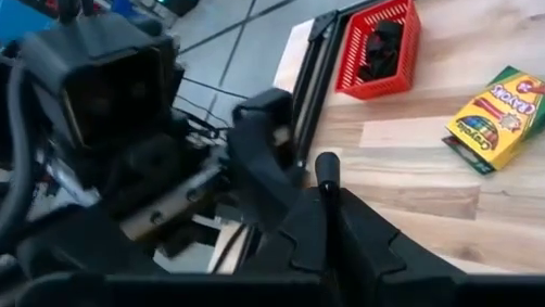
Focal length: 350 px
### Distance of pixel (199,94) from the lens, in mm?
3543 mm

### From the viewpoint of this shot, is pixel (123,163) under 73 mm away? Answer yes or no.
no

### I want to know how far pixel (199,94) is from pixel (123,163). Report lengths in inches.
137.4 in

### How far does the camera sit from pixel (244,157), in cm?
17.6 cm

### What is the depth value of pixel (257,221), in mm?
183 mm

